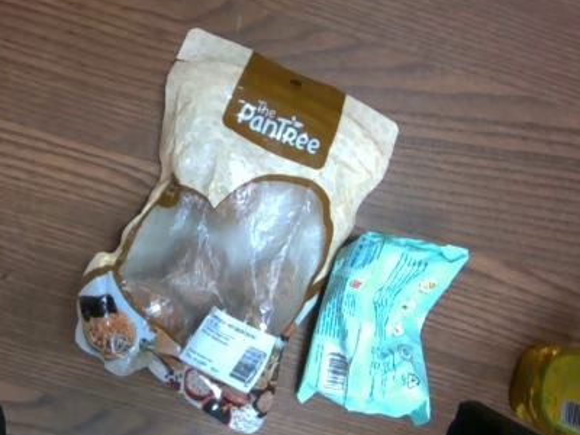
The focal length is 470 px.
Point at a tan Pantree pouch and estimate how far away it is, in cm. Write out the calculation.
Position in the image: (196, 297)
Edge pixels: (157, 375), (299, 75)
Size in the image = sqrt((299 - 157)^2 + (375 - 75)^2) = 332 px
Actual size: about 20.9 cm
Distance from the camera = focal length * actual size / size in the image = 470 * 20.9 / 332 = 29.6 cm
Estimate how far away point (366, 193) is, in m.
0.309
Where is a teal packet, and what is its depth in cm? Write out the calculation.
Position in the image: (392, 276)
Edge pixels: (362, 412), (403, 238)
Size in the image = sqrt((403 - 362)^2 + (412 - 238)^2) = 179 px
Actual size: about 11.2 cm
Distance from the camera = focal length * actual size / size in the image = 470 * 11.2 / 179 = 29.4 cm
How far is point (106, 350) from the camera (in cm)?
27.1
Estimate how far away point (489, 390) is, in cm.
32.6
